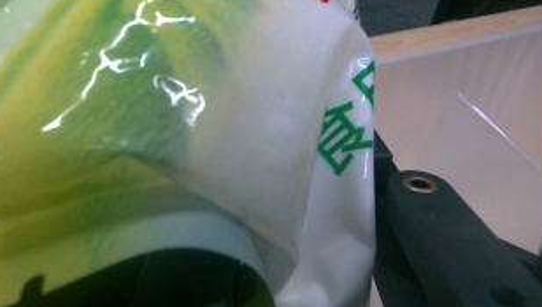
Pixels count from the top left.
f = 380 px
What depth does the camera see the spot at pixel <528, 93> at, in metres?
0.217
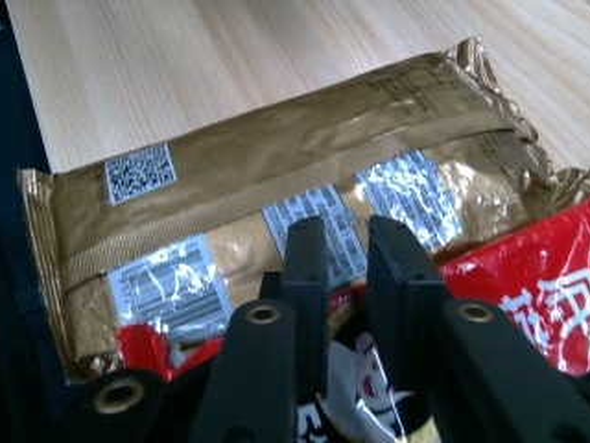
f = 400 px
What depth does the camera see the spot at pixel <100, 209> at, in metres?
0.128
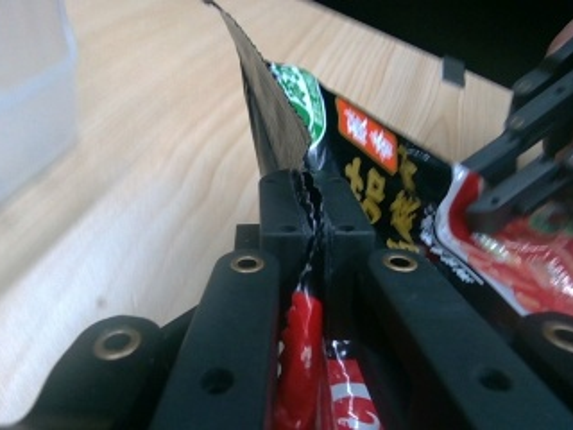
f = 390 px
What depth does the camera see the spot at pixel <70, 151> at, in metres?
0.193
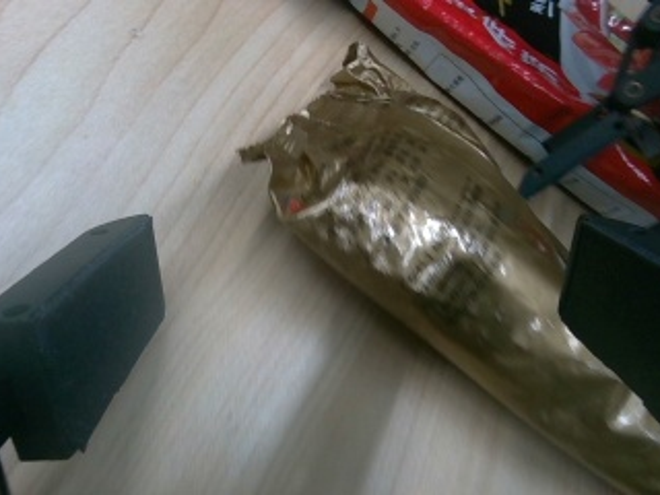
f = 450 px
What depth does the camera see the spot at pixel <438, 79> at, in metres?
0.178
